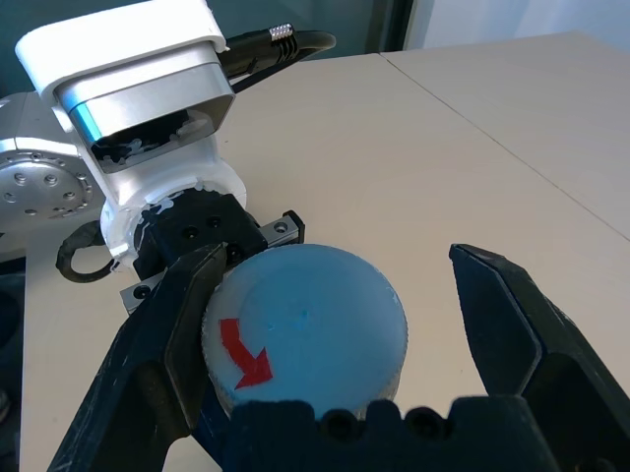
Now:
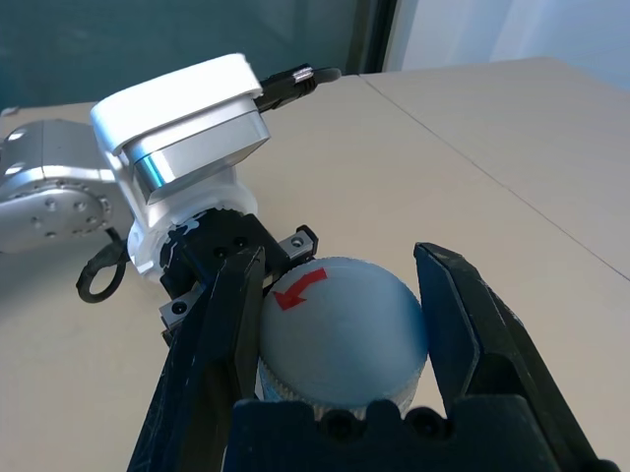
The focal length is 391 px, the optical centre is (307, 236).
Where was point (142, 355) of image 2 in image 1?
hidden
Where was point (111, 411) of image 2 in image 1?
hidden
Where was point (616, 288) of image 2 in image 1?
out of view
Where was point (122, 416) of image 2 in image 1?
hidden
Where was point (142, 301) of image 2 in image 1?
hidden
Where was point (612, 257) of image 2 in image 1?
out of view
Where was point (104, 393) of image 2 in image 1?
hidden
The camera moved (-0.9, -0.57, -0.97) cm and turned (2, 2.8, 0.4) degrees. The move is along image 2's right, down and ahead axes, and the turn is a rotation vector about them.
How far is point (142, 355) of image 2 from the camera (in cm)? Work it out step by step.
Match in image 1: hidden, so can't triangulate
Depth by eye ≈ 32.4 cm
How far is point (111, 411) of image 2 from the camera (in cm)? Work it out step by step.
Match in image 1: hidden, so can't triangulate
Depth by eye ≈ 28.9 cm
